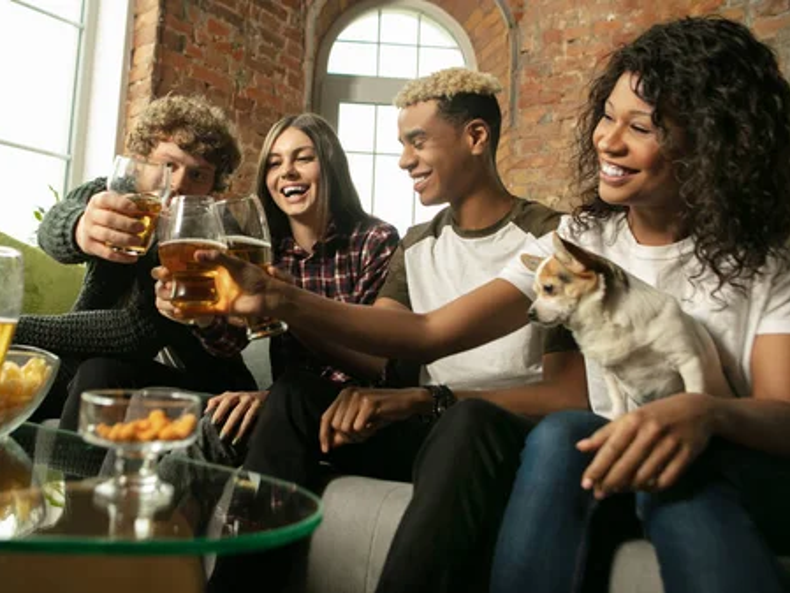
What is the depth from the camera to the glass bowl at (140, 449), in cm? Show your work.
Opposite edges: (78, 429), (199, 429)
True size across the view ~ 12.4 cm
Size in pixels = 199 - 78 = 121 px
Focal length ~ 730 px
Distance from the camera = focal length * true size / size in pixels = 730 * 12.4 / 121 = 74.8 cm
